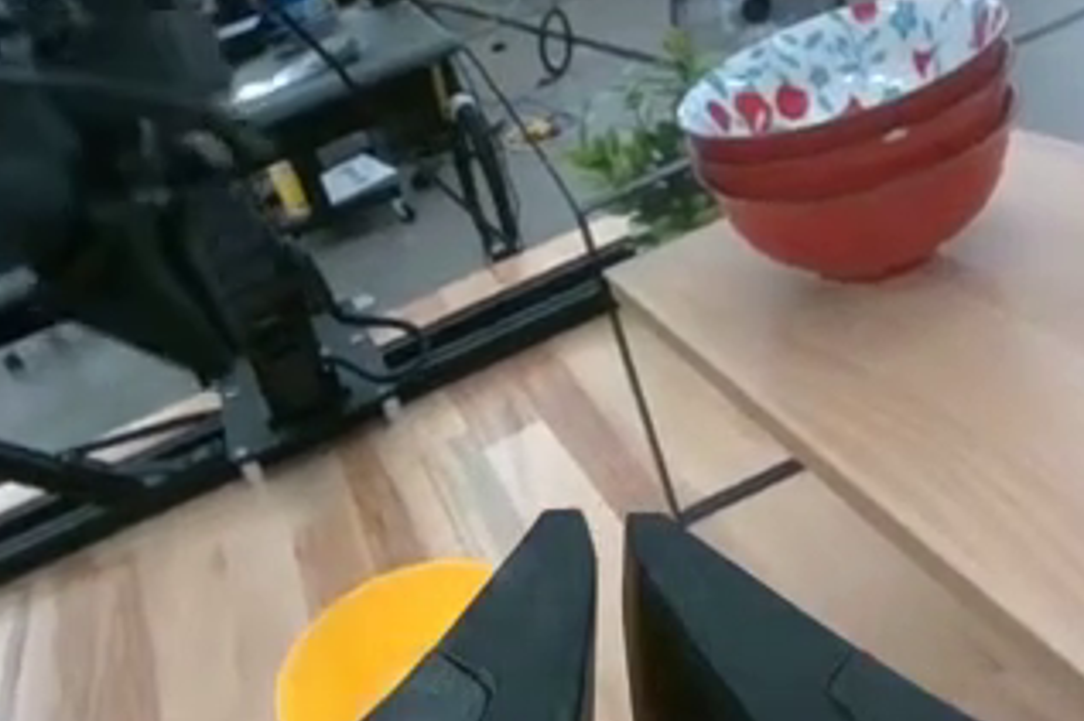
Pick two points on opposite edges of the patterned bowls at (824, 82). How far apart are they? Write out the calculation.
Physical size ≈ 11.8 cm
Endpoints: (684, 129), (1005, 22)
Apparent size = √((1005 − 684)² + (129 − 22)²) = 338 px
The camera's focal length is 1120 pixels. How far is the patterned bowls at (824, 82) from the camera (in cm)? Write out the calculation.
Depth = focal length × physical size ÷ apparent size = 1120 × 11.8 ÷ 338 = 39.1 cm
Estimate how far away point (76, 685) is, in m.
0.624
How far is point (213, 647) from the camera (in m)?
0.615
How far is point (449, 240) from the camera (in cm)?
330.0
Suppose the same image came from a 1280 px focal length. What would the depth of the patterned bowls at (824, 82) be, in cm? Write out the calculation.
Depth = focal length × physical size ÷ apparent size = 1280 × 11.8 ÷ 338 = 44.7 cm
